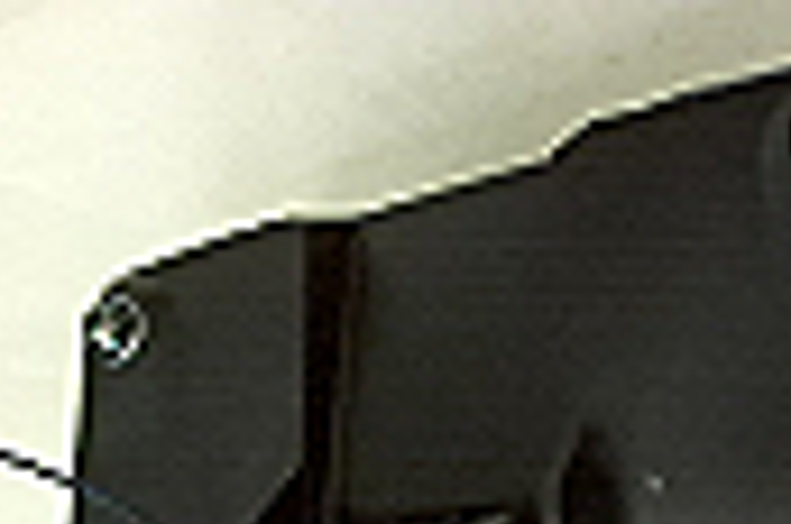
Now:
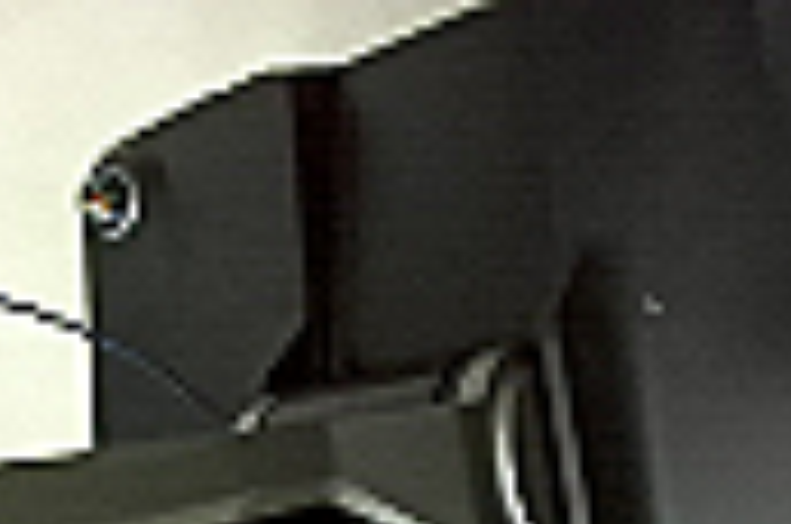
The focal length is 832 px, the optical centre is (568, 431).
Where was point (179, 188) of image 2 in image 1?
[185, 323]
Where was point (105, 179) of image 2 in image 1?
[114, 306]
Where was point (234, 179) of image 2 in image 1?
[242, 322]
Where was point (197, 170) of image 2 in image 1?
[205, 307]
